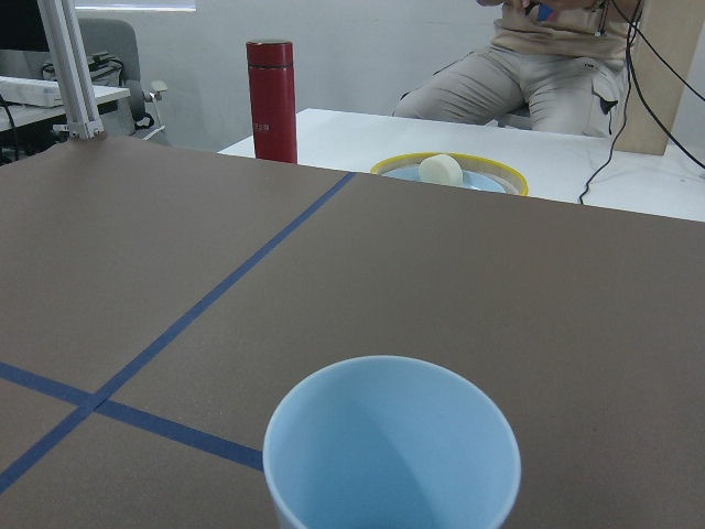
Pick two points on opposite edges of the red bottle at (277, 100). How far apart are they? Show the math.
Real size ≈ 6.0 cm
Edges: (251, 102), (294, 100)
Size in the image = √((294 - 251)² + (102 - 100)²) = 43 px
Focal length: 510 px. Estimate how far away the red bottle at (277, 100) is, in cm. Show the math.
Depth = focal length · real size / size in the image = 510 · 6.0 / 43 = 71.2 cm
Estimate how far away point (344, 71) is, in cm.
244.9
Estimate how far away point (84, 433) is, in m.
0.26
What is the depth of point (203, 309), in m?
0.36
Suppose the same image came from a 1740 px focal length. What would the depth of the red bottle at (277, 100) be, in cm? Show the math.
Depth = focal length · real size / size in the image = 1740 · 6.0 / 43 = 242.8 cm
